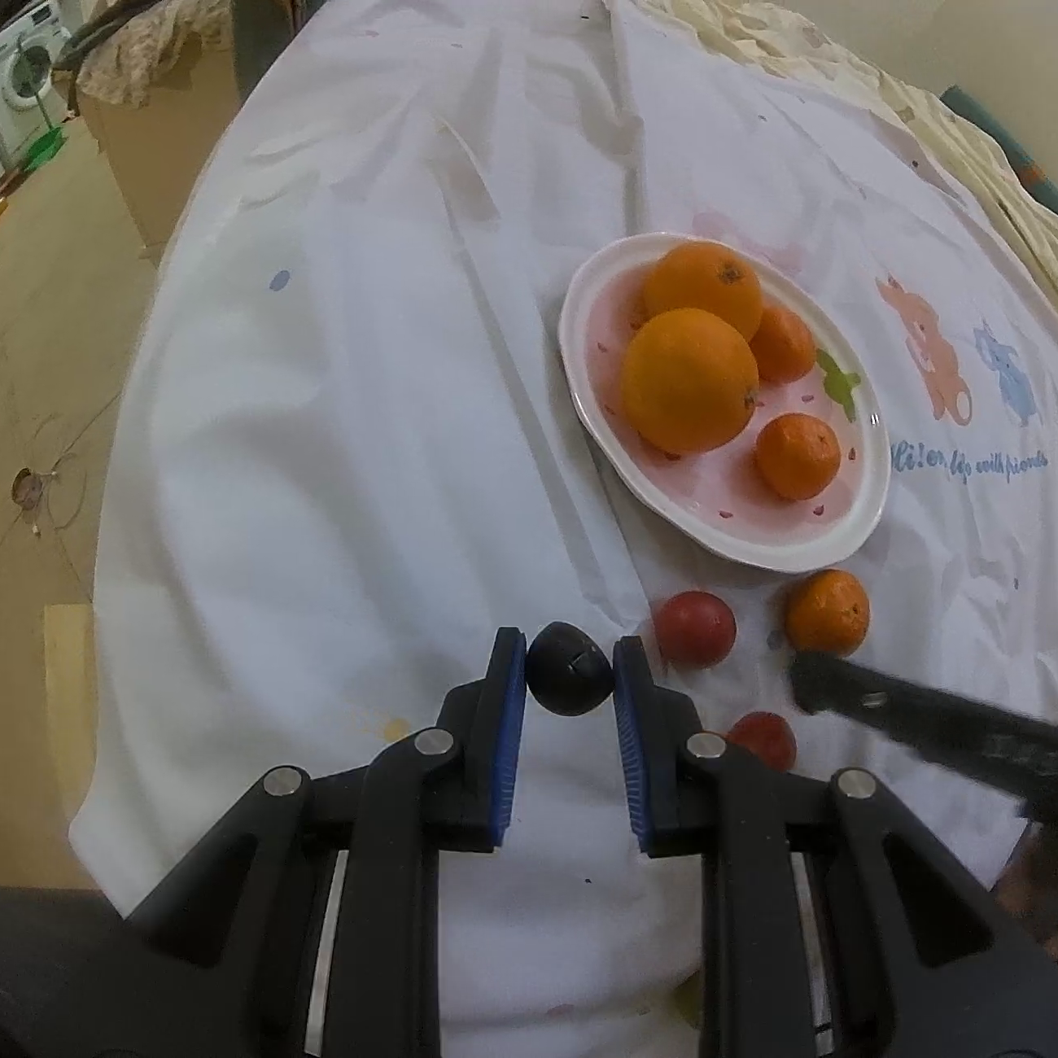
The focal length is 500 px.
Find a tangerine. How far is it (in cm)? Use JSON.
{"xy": [797, 449], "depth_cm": 21.4}
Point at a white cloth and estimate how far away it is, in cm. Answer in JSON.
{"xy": [353, 475], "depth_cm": 16.0}
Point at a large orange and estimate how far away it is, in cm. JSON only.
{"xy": [688, 380], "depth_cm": 18.6}
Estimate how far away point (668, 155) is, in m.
0.29
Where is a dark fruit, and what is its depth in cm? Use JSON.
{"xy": [570, 677], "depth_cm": 11.1}
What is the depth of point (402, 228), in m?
0.20
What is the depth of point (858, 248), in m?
0.33
